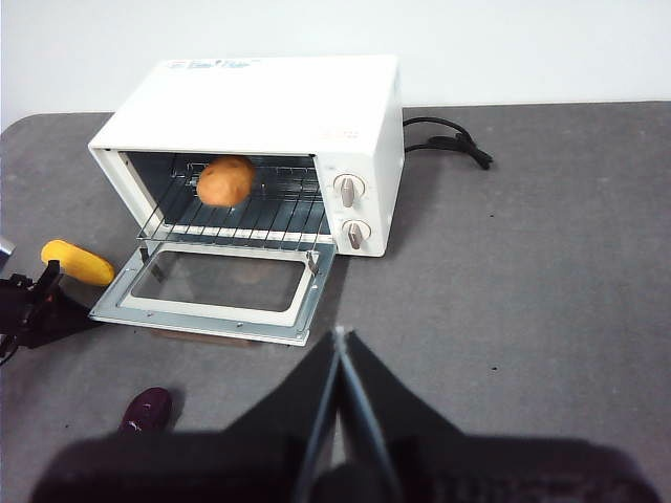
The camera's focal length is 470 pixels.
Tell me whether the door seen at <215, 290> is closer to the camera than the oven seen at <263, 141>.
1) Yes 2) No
2) No
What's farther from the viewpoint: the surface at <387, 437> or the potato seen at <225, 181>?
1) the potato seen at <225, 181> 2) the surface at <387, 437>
1) the potato seen at <225, 181>
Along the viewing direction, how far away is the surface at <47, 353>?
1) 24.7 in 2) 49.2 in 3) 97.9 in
1) 24.7 in
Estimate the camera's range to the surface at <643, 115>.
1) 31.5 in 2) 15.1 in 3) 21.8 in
1) 31.5 in
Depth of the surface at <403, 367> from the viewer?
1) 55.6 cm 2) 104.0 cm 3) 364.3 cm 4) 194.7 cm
1) 55.6 cm
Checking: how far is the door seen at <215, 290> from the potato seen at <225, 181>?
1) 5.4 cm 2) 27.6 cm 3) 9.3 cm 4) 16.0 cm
4) 16.0 cm
